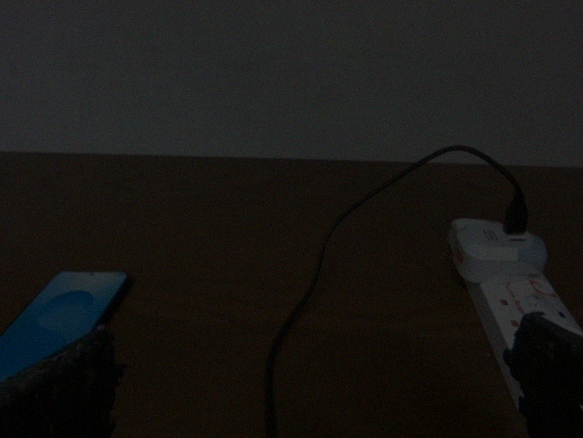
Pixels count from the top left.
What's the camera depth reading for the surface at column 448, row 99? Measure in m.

0.555 m.

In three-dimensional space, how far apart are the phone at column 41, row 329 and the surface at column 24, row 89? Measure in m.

0.472 m.

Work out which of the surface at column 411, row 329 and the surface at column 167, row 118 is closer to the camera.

The surface at column 411, row 329.

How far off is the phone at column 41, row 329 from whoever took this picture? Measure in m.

0.324 m.

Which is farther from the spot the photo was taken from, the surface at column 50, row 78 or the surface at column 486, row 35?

The surface at column 50, row 78.

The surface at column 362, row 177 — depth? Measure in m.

0.567 m.

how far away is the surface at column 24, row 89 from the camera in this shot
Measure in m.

0.625 m.

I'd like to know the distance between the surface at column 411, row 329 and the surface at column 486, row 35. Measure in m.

0.412 m.

